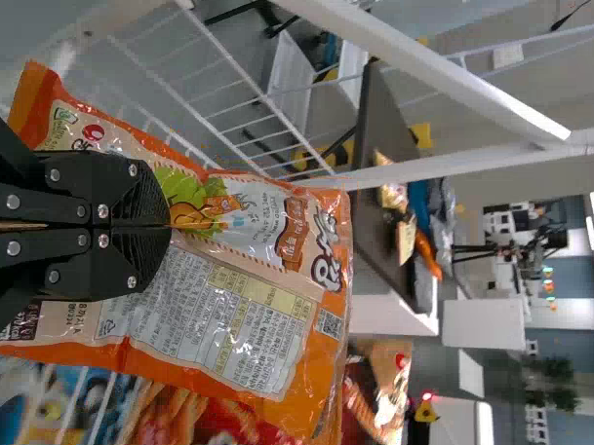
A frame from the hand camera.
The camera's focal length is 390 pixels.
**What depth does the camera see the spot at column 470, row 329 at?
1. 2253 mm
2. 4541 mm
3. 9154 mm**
2

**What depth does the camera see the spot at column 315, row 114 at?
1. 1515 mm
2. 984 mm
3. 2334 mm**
3

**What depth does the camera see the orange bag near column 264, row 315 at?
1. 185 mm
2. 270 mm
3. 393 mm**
1

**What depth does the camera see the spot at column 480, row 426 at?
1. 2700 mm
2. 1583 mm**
1

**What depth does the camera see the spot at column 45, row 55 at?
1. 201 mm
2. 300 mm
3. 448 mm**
2

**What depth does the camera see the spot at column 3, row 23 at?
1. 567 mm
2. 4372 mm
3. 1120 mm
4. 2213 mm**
3

